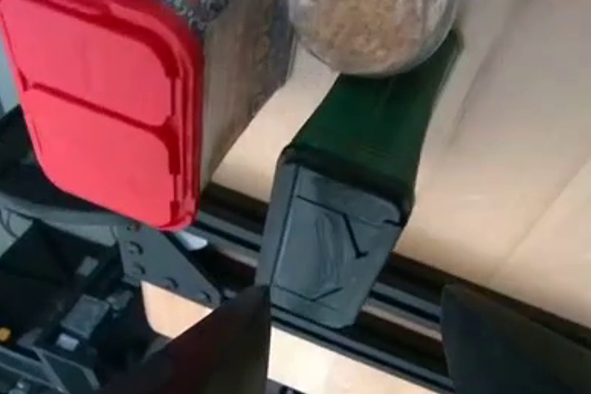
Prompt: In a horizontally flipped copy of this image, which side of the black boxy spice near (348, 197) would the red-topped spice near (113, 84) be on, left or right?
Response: right

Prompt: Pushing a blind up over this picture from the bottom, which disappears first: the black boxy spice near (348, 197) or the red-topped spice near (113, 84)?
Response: the black boxy spice

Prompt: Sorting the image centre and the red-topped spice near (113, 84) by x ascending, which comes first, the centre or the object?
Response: the object

